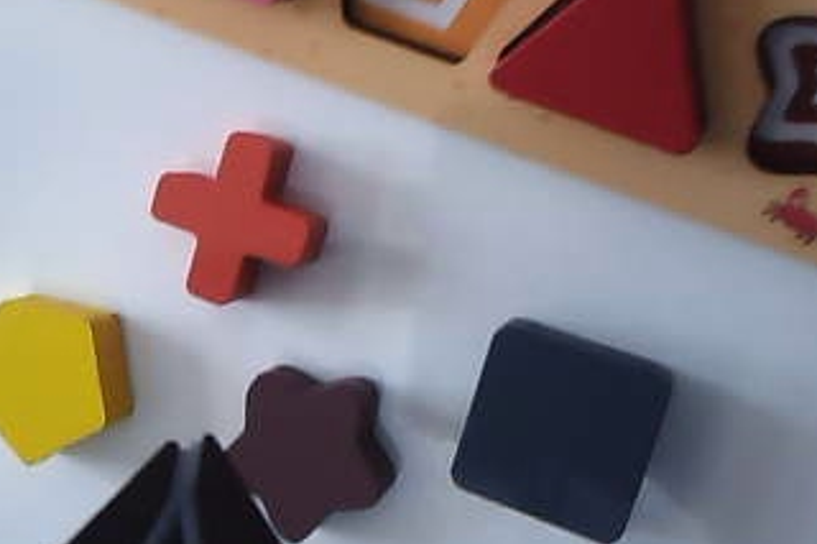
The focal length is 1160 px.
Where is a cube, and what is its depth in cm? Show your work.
Pixel: (562, 425)
Edges: (473, 400), (649, 460)
Size in the image = √((649 − 473)² + (460 − 400)²) = 186 px
Real size ≈ 3.2 cm
Distance = focal length × real size ÷ size in the image = 1160 × 3.2 ÷ 186 = 20.0 cm
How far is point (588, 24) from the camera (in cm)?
18.8
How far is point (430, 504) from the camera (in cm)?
22.9
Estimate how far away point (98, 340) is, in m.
0.240
